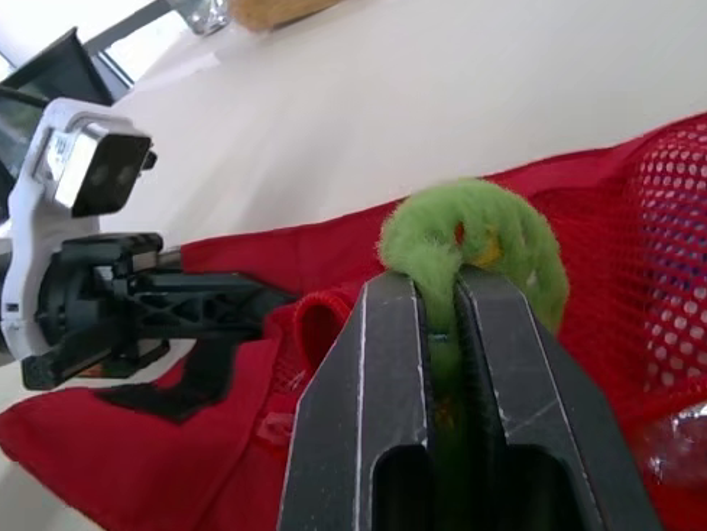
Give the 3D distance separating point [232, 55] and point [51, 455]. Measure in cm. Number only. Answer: 44.4
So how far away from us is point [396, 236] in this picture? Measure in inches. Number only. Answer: 3.7
